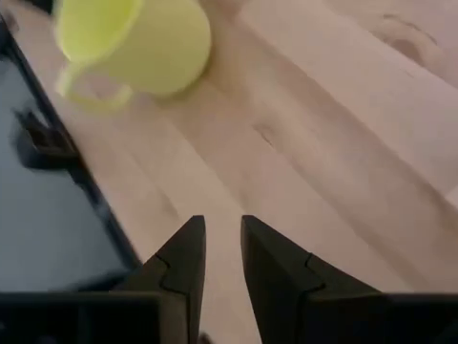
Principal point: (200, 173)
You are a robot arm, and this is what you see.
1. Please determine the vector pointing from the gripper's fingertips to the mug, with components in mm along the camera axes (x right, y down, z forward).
[-48, -101, 79]
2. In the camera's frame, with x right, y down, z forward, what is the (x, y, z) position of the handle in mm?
[-87, -68, 303]
